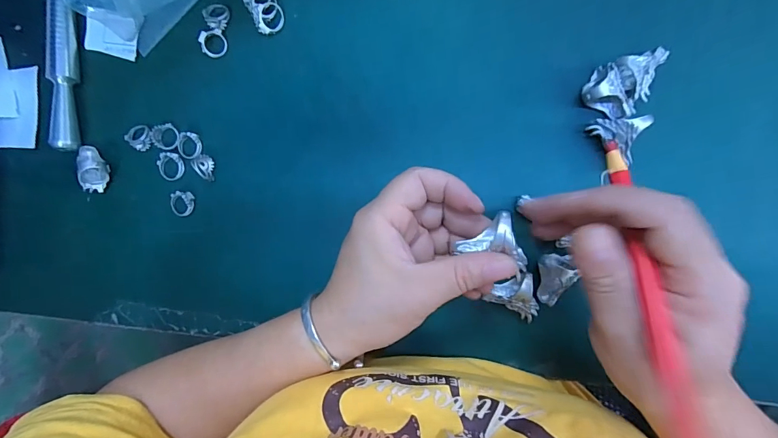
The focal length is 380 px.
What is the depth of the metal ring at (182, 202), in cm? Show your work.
Edges: (182, 191), (182, 217)
Real span ≈ 2.3 cm
Apparent span = 217 - 191 = 26 px
Distance from the camera = focal length * real span / apparent span = 380 * 2.3 / 26 = 33.6 cm
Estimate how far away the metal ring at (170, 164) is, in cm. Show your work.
Edges: (170, 152), (170, 181)
Real span ≈ 2.5 cm
Apparent span = 181 - 152 = 29 px
Distance from the camera = focal length * real span / apparent span = 380 * 2.5 / 29 = 32.8 cm
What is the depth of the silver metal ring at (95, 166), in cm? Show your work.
Edges: (91, 145), (91, 193)
Real span ≈ 4.1 cm
Apparent span = 193 - 145 = 48 px
Distance from the camera = focal length * real span / apparent span = 380 * 4.1 / 48 = 32.5 cm
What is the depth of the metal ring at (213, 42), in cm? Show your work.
Edges: (197, 41), (227, 41)
Real span ≈ 2.5 cm
Apparent span = 227 - 197 = 30 px
Distance from the camera = focal length * real span / apparent span = 380 * 2.5 / 30 = 31.7 cm
